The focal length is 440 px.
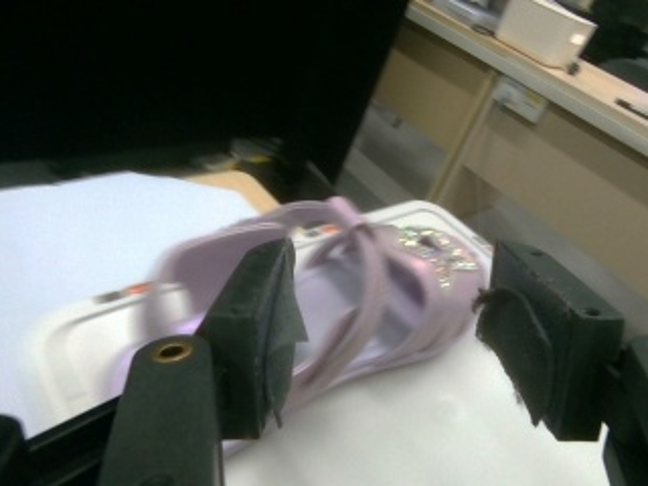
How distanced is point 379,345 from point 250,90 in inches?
53.67

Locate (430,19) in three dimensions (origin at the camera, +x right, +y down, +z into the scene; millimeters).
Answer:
(379, -794, 1534)

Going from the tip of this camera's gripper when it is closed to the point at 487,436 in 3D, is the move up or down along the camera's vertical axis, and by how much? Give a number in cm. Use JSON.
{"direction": "down", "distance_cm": 7.6}

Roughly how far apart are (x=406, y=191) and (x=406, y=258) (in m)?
1.851

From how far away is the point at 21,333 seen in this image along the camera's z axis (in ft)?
1.147

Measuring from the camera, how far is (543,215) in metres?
1.436

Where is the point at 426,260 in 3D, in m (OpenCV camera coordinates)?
(0.045, 0.007, 0.188)

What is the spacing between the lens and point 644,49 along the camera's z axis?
3707mm

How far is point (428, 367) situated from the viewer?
20.3 centimetres

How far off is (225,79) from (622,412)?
1.422 m

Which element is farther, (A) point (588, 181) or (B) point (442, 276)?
(A) point (588, 181)

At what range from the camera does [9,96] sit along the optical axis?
3.498 ft

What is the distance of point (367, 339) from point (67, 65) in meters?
1.222

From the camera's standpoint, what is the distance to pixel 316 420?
0.169 meters

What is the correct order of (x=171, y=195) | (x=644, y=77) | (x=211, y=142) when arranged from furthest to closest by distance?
(x=644, y=77) → (x=211, y=142) → (x=171, y=195)

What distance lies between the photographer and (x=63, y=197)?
0.470 metres

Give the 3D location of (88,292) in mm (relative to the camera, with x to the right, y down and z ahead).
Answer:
(-203, 43, 391)

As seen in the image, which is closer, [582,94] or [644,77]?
[582,94]

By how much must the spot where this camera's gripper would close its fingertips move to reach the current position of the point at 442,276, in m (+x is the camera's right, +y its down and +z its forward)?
(0.036, 0.006, 0.077)

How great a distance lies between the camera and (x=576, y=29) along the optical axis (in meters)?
1.292

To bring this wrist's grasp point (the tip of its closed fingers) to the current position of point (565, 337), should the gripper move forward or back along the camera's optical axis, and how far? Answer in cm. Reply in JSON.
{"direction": "back", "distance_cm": 3.9}

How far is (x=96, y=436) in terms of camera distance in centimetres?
6.5

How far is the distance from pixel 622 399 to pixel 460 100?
1.636 metres

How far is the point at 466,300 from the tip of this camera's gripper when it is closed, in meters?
0.101

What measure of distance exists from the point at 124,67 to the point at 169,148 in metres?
0.315

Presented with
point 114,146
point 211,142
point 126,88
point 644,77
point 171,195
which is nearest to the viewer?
point 171,195
